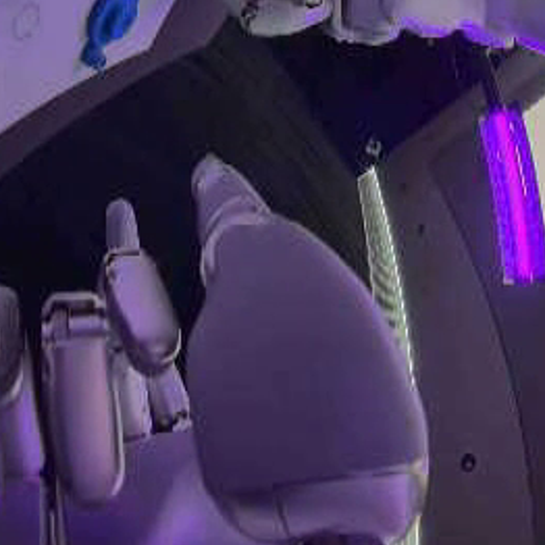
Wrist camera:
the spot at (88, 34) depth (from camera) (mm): 176
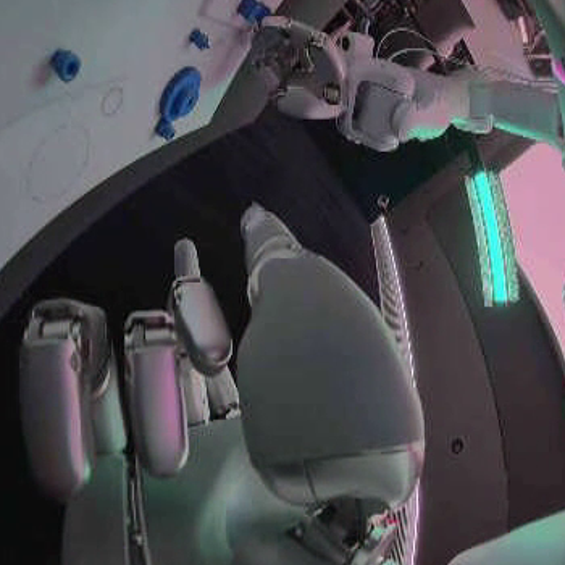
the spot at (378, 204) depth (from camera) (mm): 2438
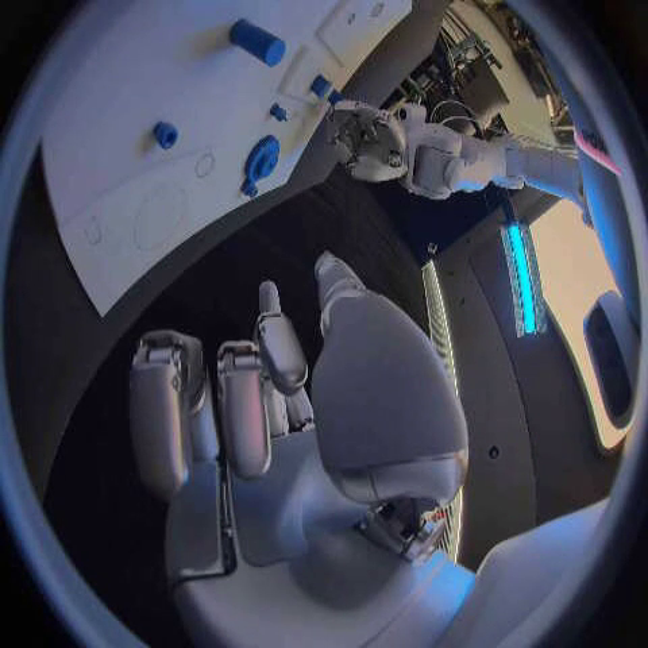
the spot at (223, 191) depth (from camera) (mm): 202
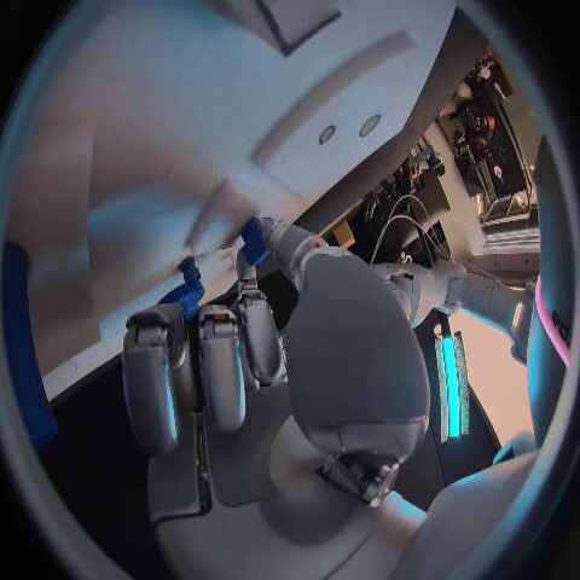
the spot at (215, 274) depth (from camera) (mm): 201
